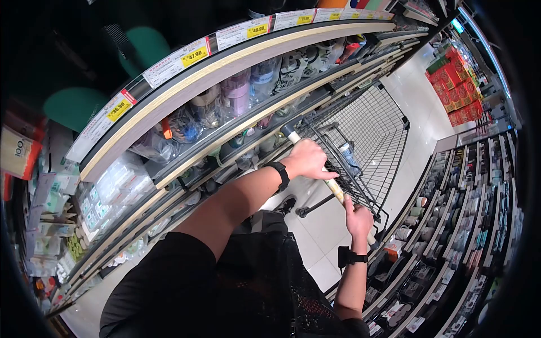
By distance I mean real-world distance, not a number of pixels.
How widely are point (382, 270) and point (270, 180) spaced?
1.655 metres

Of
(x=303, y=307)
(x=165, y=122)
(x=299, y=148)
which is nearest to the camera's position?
(x=303, y=307)

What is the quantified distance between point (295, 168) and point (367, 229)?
28.5 centimetres

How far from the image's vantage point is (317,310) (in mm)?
213

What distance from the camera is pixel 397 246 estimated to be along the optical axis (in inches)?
45.39

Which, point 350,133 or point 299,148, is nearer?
point 299,148

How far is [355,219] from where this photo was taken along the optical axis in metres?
0.428

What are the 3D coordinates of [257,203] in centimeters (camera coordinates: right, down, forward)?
(-1.1, 6.8, 33.9)

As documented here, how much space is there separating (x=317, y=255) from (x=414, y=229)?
1008mm

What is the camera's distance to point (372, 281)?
44.06 inches

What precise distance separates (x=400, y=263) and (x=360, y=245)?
117.0cm

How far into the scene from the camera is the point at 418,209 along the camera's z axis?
1241 mm

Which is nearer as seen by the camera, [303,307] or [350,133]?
[303,307]

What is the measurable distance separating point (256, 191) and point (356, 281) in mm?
374

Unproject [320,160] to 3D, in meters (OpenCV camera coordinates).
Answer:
(0.147, -0.021, 0.435)

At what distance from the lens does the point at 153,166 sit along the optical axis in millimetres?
483

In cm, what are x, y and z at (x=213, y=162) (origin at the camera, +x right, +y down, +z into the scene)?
(-25.1, -3.0, 86.3)

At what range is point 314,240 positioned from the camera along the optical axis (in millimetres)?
1417

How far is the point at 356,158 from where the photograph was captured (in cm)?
101.6

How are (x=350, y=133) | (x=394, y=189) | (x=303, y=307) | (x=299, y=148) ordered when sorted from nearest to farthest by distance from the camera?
(x=303, y=307) → (x=299, y=148) → (x=350, y=133) → (x=394, y=189)

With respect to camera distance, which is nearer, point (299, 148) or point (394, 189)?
point (299, 148)

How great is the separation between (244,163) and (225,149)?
21.4 cm

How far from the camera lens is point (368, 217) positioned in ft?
1.409
